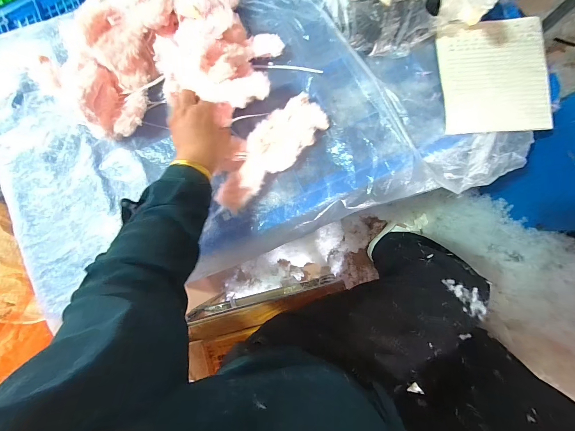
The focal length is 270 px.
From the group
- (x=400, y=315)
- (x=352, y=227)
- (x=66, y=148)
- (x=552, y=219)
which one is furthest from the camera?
(x=352, y=227)

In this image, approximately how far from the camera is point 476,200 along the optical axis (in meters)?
0.71

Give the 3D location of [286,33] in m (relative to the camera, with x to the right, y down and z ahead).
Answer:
(-0.003, -0.342, 0.503)

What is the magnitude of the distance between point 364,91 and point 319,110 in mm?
94

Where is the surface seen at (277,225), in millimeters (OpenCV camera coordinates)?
(-16, 16, 458)

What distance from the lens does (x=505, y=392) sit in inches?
16.97

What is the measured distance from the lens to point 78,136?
521mm

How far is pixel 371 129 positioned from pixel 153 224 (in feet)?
1.24

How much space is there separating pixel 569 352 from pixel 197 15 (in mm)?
907

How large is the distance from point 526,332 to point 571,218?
0.26 meters

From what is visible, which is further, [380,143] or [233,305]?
[233,305]

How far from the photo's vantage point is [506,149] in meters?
0.47

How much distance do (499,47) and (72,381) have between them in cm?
66.6

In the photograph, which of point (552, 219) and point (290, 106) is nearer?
point (290, 106)

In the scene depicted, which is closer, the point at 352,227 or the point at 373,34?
the point at 373,34

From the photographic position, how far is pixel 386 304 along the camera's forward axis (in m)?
0.43

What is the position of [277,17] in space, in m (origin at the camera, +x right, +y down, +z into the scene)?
(-0.019, -0.373, 0.506)

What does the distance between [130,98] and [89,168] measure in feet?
0.52

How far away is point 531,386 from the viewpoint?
44.3 centimetres

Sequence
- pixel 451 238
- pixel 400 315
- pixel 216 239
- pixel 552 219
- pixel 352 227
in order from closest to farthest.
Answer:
1. pixel 400 315
2. pixel 216 239
3. pixel 552 219
4. pixel 451 238
5. pixel 352 227

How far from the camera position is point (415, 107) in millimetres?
469

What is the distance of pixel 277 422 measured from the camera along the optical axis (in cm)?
18.5

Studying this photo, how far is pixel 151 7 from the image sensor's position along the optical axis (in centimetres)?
44.1
